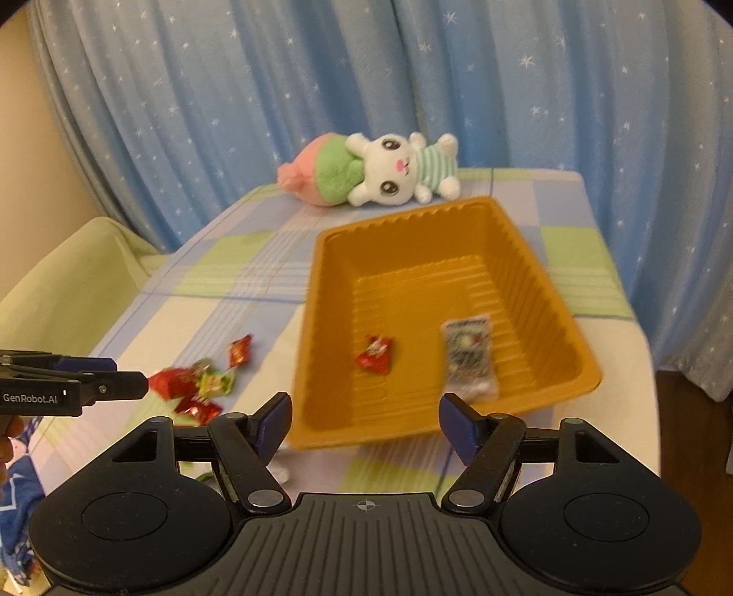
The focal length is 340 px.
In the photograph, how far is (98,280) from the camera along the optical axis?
3.588 ft

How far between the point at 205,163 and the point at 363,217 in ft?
2.31

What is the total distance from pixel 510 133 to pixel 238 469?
2.401 feet

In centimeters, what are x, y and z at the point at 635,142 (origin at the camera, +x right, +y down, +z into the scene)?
(58.1, -37.6, 49.1)

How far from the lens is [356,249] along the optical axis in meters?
0.40

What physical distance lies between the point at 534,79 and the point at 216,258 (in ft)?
2.28

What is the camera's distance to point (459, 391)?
255 millimetres

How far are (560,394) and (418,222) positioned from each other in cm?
26.1

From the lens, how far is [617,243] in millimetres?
673

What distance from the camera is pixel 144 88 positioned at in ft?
2.52

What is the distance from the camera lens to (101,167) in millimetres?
1039

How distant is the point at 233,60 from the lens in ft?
2.11

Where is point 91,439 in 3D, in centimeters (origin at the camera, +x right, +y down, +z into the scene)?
(-37.4, 16.7, 33.7)

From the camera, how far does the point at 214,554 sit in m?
0.04

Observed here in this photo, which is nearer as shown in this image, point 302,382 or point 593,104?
point 302,382

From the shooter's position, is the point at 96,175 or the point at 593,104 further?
the point at 96,175

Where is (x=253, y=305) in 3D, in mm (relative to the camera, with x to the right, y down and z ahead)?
(-152, -16, 452)

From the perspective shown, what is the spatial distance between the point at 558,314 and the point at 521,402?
0.08 metres

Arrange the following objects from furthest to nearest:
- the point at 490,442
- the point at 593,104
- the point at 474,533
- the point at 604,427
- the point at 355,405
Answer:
the point at 593,104 → the point at 355,405 → the point at 604,427 → the point at 490,442 → the point at 474,533

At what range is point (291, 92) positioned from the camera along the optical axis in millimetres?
686

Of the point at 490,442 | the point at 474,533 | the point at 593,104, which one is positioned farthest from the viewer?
the point at 593,104

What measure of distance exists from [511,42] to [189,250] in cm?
78.2

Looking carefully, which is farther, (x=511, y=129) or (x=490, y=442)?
(x=511, y=129)
